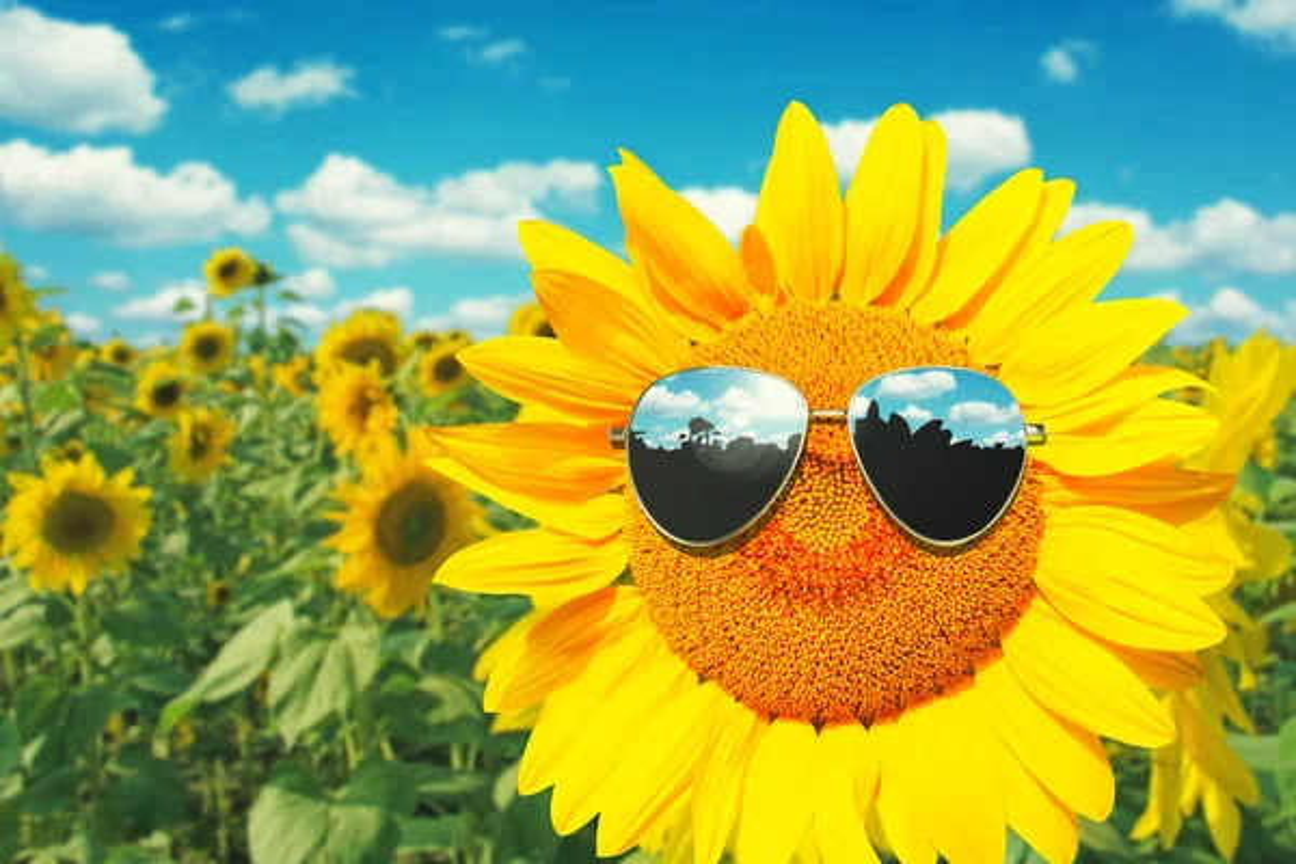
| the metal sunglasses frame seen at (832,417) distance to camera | 0.539 metres |
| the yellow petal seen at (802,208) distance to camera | 0.559 metres |
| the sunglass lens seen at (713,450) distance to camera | 0.539 metres |
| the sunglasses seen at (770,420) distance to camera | 0.531 metres |
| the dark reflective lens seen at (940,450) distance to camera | 0.536 metres |
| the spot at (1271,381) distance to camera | 0.702 metres |
